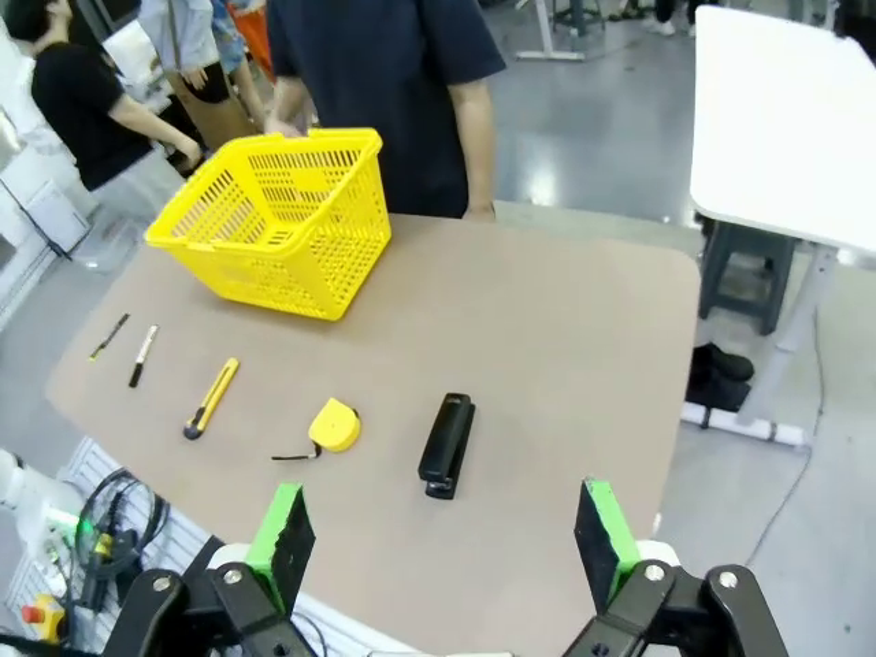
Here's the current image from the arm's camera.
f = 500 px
Operator: If your backpack had only a little room left, which would be easier to squeeze in: the black stapler or the basket at column 278, row 225?
A: the basket B: the black stapler
Robot: B
Operator: If a slot were cut just big enough for the basket at column 278, row 225 to pass through lying flat, could the black stapler also pass through it?
A: no B: yes
Robot: B
